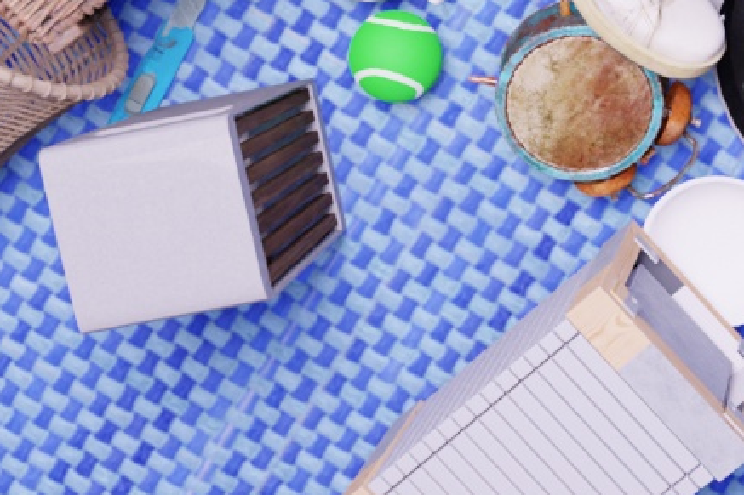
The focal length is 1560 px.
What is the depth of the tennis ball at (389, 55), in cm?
109.6
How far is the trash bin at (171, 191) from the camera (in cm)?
102.9
